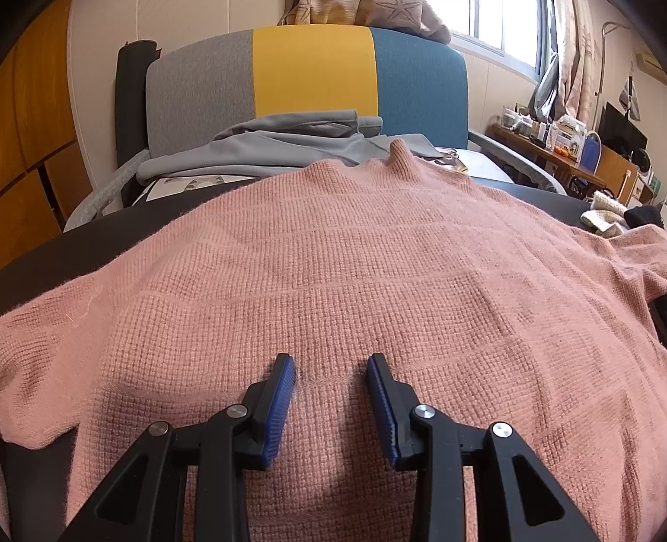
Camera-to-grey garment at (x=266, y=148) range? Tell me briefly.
The grey garment at (x=266, y=148) sits about 56.0 cm away.
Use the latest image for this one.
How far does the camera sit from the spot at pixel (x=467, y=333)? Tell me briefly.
Close to 13.3 cm.
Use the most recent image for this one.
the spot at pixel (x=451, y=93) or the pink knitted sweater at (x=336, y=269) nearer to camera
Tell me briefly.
The pink knitted sweater at (x=336, y=269) sits closer.
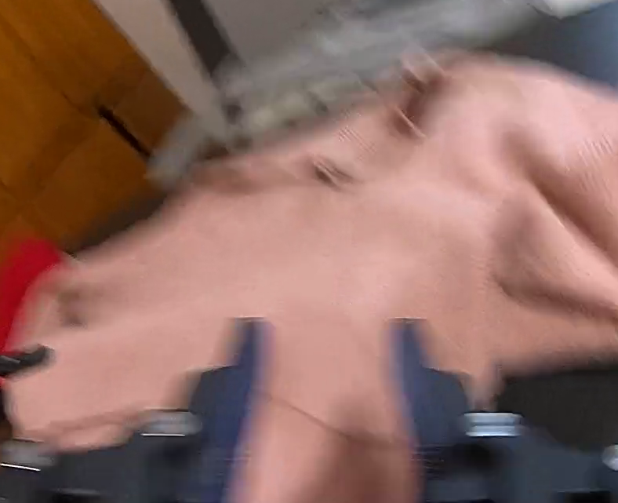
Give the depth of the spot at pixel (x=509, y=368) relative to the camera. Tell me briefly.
21.7 cm or so.
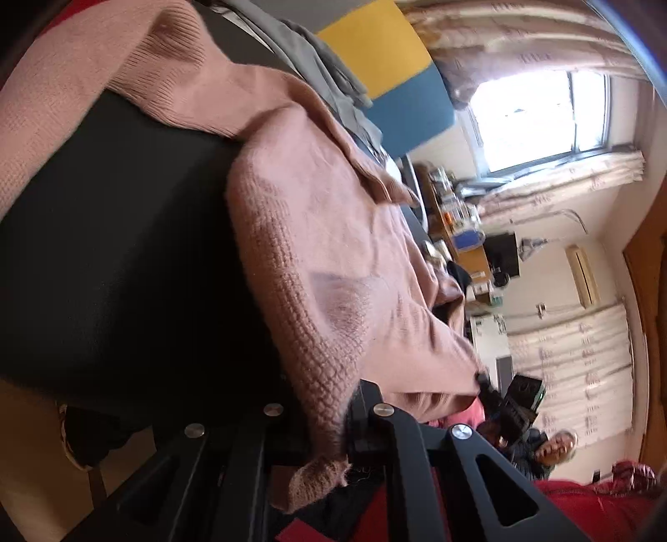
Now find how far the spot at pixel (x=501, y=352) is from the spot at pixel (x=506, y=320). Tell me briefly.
My estimate is 39.8 cm.
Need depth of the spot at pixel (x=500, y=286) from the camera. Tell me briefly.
That's 229.7 cm.
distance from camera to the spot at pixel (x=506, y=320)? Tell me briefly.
Close to 254.7 cm.
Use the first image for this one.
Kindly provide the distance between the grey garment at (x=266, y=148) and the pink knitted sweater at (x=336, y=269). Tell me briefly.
Somewhere around 50.8 cm.
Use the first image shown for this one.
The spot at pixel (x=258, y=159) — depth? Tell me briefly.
Close to 54.3 cm.
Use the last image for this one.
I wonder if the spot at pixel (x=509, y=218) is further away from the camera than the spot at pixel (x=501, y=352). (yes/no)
no
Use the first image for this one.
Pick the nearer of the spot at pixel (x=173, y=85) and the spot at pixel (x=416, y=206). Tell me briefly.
The spot at pixel (x=416, y=206) is closest.
